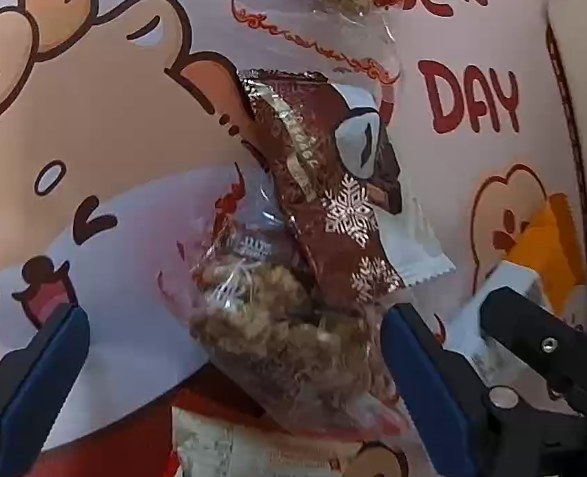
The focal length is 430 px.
Question: Please report the distance between the lens and point (x=136, y=138). [cm] Number only.
Answer: 12.0

Question: Tell me the distance from the camera to point (x=29, y=67). [cm] Number only.
Answer: 10.7

Question: What's the depth of point (x=476, y=25) in this frame? [cm] Number only.
Answer: 17.9

Question: What depth does the camera see point (x=510, y=154) at? [cm] Number only.
Answer: 18.2

Question: Estimate depth: point (x=391, y=57). [cm] Number only.
Answer: 15.7

Question: Length of the straight line joining point (x=29, y=67) and point (x=412, y=176)? [cm] Number only.
Answer: 14.1

